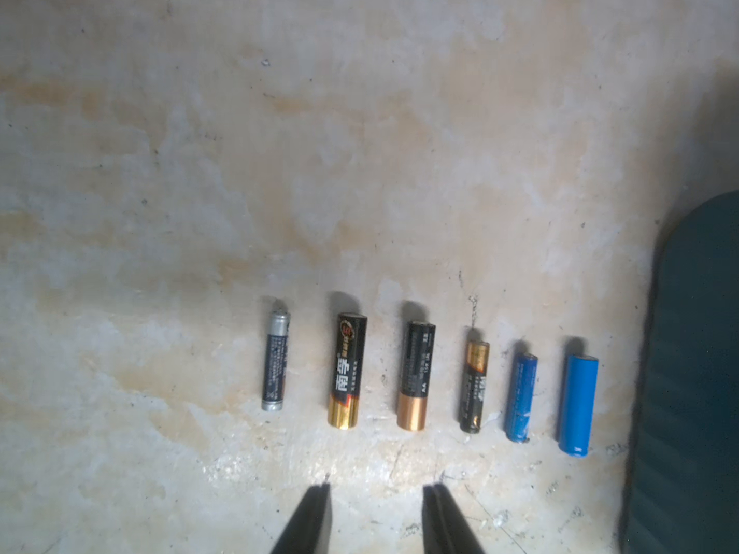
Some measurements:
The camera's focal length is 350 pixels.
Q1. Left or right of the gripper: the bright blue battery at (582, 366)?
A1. right

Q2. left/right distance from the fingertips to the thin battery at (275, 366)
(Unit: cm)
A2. About 5.0 cm to the left, I think.

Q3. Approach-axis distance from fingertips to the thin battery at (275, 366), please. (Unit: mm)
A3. About 65 mm.

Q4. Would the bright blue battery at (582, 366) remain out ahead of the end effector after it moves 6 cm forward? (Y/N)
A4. Y.

